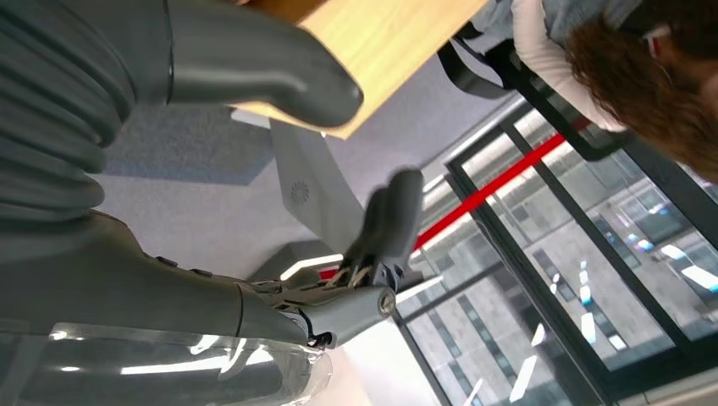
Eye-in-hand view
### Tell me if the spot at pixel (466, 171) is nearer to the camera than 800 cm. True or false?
True

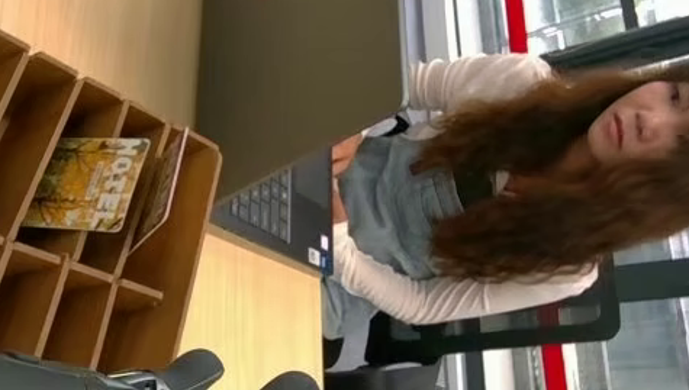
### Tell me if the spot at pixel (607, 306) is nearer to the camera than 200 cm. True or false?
True

